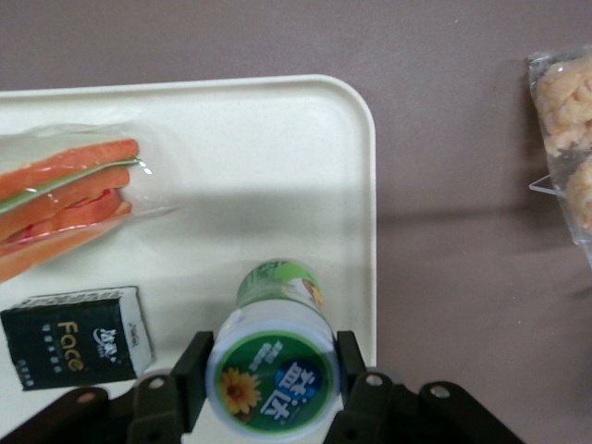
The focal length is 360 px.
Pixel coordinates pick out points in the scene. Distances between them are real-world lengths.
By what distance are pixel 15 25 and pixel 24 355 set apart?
0.629 feet

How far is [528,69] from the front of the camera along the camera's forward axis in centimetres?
20.4

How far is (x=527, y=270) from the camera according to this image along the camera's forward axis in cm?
23.0

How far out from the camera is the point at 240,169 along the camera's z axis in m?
0.217

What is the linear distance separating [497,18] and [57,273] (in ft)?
1.016

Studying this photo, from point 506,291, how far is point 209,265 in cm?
19.5

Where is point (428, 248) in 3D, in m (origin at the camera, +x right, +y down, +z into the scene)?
(0.082, 0.017, 0.227)

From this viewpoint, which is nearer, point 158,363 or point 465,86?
point 465,86

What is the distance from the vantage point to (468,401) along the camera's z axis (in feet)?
0.309

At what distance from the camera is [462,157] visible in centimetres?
21.5

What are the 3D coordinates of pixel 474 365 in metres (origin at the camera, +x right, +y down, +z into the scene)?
(0.120, 0.099, 0.245)

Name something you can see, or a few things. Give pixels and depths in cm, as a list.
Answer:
- gum [275,352]: 13.6 cm
- packet [76,336]: 20.7 cm
- sandwich [70,198]: 17.8 cm
- tray [277,166]: 21.6 cm

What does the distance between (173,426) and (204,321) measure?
155mm

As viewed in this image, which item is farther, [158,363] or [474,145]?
[158,363]

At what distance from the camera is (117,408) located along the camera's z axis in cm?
10.2

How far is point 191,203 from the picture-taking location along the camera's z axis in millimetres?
221

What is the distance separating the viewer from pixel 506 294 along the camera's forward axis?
0.767ft
